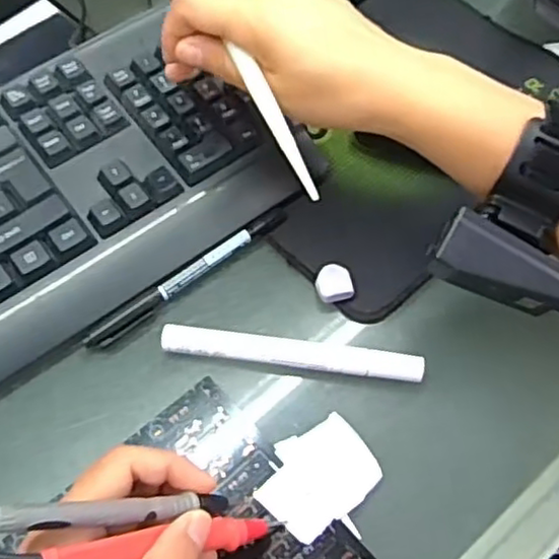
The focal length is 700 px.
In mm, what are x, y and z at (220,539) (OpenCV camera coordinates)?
(-26, 117, 308)

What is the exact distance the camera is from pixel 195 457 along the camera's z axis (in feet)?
1.173

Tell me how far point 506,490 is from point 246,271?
19.2cm

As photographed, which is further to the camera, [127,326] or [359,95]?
[127,326]

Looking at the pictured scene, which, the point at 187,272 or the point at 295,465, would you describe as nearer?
the point at 295,465

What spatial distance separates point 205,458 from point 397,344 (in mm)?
124

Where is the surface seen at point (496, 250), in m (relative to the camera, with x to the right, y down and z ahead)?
(0.106, -0.014, 0.342)

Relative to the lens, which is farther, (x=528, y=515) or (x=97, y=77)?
(x=97, y=77)

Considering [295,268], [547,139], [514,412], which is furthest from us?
[295,268]

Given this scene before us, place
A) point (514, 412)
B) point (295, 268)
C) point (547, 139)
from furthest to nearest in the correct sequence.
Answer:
point (295, 268)
point (514, 412)
point (547, 139)

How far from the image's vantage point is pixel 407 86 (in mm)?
350

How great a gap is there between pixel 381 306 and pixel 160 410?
0.459 ft

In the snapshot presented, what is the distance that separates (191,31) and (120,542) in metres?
0.250

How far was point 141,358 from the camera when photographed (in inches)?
15.62

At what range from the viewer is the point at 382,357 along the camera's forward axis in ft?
1.251

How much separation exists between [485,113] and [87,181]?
225 mm

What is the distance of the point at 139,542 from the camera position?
281 millimetres

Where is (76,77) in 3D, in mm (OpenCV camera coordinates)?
(-127, -126, 444)

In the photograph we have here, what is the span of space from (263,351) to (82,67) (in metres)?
0.218

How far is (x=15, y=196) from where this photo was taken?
40.4 cm

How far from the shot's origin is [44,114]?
429mm

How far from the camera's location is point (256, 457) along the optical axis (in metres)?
0.358

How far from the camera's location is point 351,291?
15.96 inches
